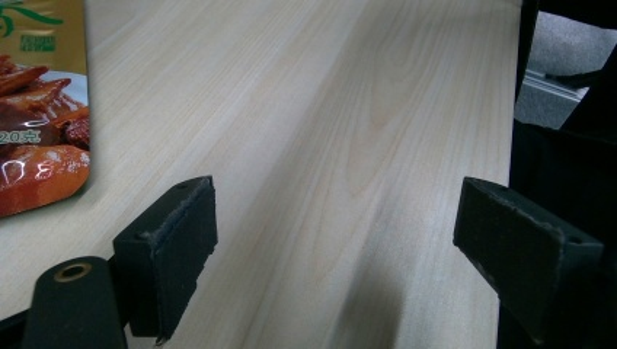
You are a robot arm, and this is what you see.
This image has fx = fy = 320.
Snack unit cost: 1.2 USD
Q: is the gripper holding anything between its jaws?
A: No, it's empty.
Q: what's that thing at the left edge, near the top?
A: It's a food packet with a picture of reddish-brown food on it.
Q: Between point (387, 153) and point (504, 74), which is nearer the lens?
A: Point (387, 153)
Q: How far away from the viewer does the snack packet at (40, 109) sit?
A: 14.4 centimeters
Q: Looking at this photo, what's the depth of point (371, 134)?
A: 16.3 centimeters
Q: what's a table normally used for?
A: A table is normally used for putting things on, such as for eating or working.
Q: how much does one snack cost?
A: One snack costs 1.2 USD.
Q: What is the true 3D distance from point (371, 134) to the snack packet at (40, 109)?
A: 15.7 centimeters
